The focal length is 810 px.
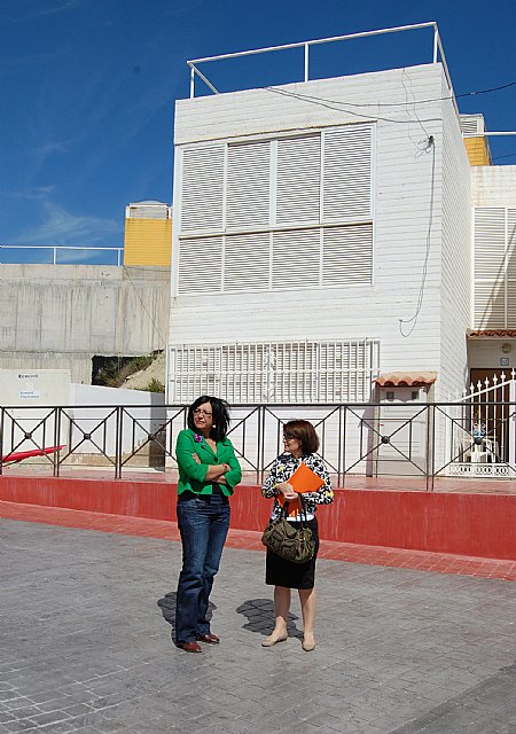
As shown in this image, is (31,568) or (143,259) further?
(143,259)

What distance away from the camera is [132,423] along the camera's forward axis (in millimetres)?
13930

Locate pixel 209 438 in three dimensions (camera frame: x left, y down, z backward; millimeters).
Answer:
(350, 514, -5844)

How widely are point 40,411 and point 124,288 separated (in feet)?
34.3

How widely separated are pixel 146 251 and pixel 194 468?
23.0m

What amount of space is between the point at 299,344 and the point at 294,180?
10.3 feet

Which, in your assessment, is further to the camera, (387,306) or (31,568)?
(387,306)

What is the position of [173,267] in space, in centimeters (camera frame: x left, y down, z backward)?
(169, -199, -1630)

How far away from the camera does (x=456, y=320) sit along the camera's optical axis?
1599cm

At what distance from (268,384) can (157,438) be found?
2.64 meters

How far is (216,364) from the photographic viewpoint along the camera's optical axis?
15562 millimetres

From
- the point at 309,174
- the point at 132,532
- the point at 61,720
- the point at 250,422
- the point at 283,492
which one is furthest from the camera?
the point at 309,174

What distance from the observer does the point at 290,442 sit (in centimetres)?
572

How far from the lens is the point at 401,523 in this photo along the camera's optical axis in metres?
9.66

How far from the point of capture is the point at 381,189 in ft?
48.3

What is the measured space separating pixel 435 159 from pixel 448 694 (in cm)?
1132

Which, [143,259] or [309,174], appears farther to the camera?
[143,259]

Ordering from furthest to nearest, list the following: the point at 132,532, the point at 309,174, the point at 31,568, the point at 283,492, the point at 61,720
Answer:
the point at 309,174, the point at 132,532, the point at 31,568, the point at 283,492, the point at 61,720

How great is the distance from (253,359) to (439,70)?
6.14 m

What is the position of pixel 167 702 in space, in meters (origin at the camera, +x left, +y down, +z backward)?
(0.50, 1.88, -4.55)

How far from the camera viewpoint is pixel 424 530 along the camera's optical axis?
9.53 m

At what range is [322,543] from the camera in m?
10.0

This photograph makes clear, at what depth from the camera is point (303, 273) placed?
15195 mm
